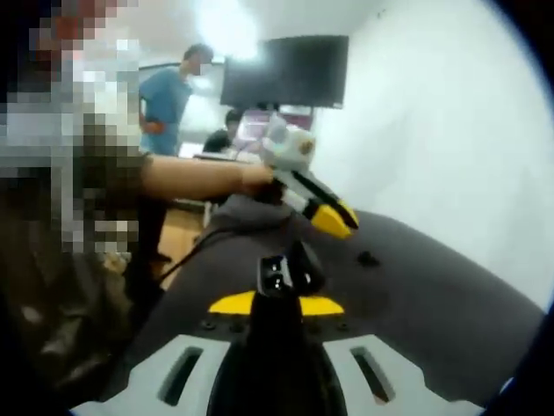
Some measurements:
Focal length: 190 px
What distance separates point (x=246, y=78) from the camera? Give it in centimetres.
Approximately 74.0 cm.
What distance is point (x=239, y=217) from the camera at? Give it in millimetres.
Approximately 340 mm.
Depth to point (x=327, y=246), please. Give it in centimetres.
Approximately 27.7 cm.
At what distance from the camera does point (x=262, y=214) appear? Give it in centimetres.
Approximately 39.3 cm.
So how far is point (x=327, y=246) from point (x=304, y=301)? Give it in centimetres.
Approximately 19.1 cm.
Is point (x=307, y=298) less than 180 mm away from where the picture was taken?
Yes.
